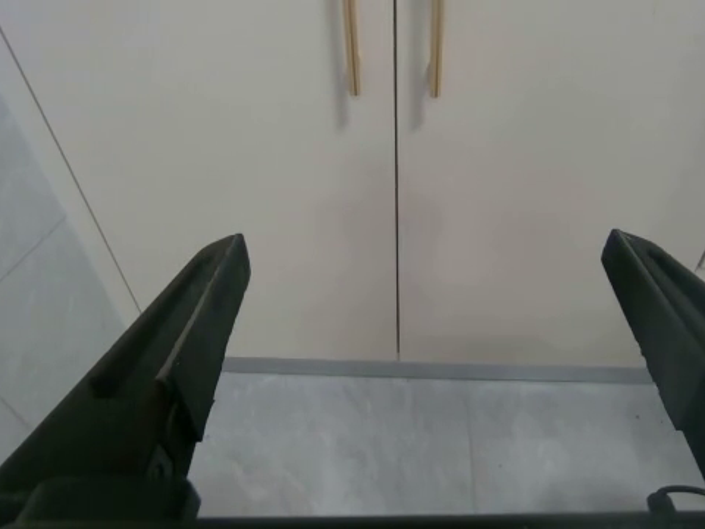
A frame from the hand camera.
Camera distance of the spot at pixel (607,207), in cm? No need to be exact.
roughly 57 centimeters

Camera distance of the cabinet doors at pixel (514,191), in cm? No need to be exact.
roughly 57 centimeters

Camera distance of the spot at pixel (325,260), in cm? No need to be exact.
roughly 67 centimeters

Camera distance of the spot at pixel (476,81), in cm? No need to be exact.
roughly 49 centimeters

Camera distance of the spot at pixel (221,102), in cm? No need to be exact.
roughly 54 centimeters

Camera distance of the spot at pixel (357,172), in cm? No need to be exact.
roughly 57 centimeters

